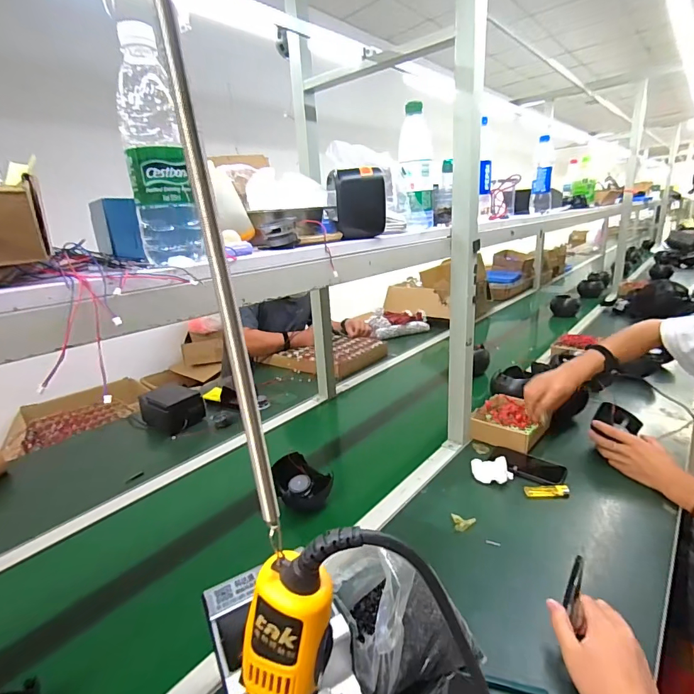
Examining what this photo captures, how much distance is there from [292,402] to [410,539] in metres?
0.647

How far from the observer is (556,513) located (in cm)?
75.2

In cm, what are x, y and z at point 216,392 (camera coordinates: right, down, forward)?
(-40.5, 14.1, 126.3)

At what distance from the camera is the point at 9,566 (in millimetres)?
746

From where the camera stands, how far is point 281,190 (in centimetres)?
64.6

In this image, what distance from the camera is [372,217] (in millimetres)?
637

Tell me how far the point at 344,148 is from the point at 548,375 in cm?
64.4

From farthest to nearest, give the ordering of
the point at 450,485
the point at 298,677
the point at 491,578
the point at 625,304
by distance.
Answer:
the point at 625,304
the point at 450,485
the point at 491,578
the point at 298,677

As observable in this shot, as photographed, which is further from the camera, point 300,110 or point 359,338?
point 359,338

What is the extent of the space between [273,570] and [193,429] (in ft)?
3.370

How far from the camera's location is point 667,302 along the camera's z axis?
1.726 meters

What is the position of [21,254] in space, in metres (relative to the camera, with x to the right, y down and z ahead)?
(-0.252, -0.072, 0.314)

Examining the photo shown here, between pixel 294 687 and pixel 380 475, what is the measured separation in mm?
1082

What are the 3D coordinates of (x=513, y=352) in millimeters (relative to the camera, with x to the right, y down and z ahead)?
(1073, 33, 2613)

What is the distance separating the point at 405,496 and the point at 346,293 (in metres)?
1.694

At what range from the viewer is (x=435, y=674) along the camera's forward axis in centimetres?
48.1

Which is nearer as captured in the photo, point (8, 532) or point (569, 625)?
point (569, 625)

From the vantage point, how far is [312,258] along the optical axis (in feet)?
1.822

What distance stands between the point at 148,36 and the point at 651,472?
1019 millimetres

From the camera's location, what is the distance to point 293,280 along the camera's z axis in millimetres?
535

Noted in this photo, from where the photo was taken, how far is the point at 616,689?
436 mm

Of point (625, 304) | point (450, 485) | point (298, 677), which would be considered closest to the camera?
point (298, 677)
